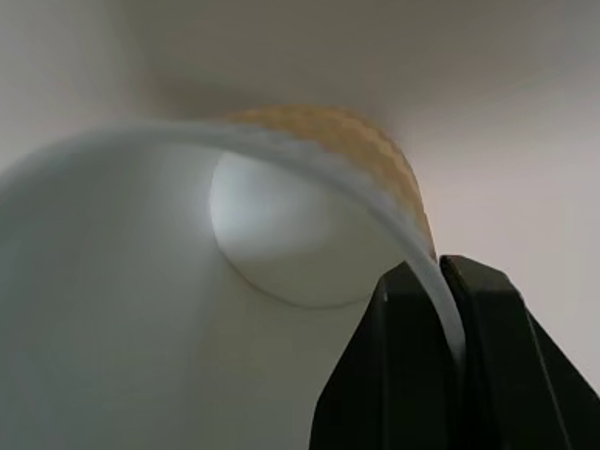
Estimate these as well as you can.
> Depth difference? point [212, 263] vs. point [316, 436].
1: 3.4in
2: 2.0in
1
> I wonder if point [229, 266] is further away from the camera than point [364, 357].
1: Yes
2: No
1
> As seen in the photo, which lies farther from the camera: point [229, 276] or point [504, 361]?
1: point [504, 361]
2: point [229, 276]
2
> What is the direct line distance between point [229, 276] and point [418, 398]?
1: 1.7in
2: 0.8in
3: 3.7in
4: 0.4in
3
> From the viewpoint of this shot, is point [418, 398] under 1.1in away?
1: Yes
2: No
2
> dist point [229, 266] to point [316, 436]?
1: 1.2in
2: 3.7in
3: 2.1in
4: 6.5in
2
> Measure point [504, 361] to point [364, 357], straight line.
0.6in
